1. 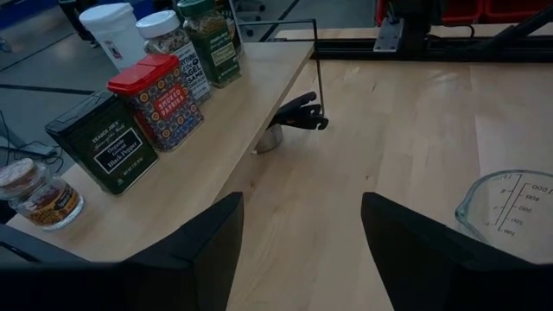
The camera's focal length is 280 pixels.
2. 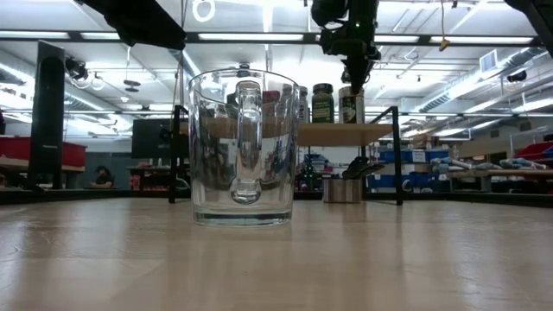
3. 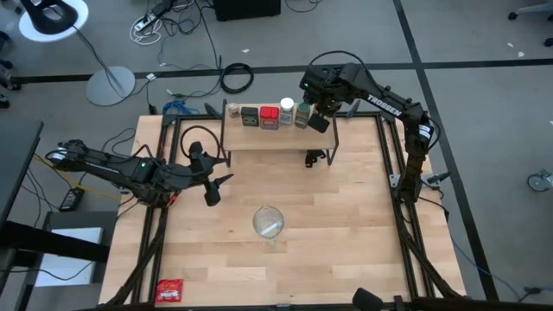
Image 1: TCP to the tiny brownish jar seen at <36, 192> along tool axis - 11.4 centimeters
